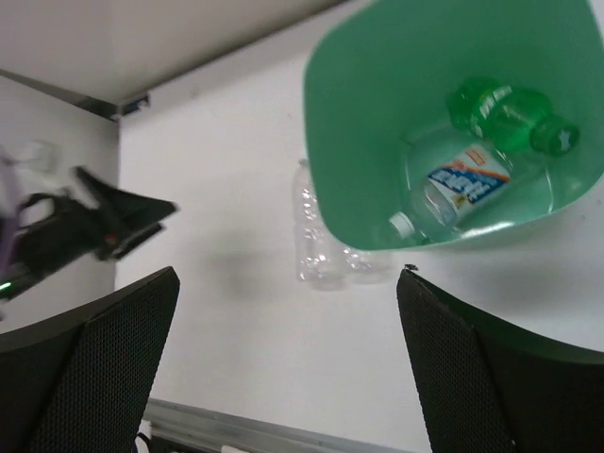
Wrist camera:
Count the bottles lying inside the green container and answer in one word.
Two
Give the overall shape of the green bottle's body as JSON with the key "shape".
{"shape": "cylindrical"}
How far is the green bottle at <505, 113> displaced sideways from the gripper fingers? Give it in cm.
Roughly 19.6 centimeters to the right.
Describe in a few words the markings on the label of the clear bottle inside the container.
blue, red and white print
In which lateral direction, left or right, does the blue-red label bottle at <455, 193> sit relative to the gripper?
Right, judging by the image.
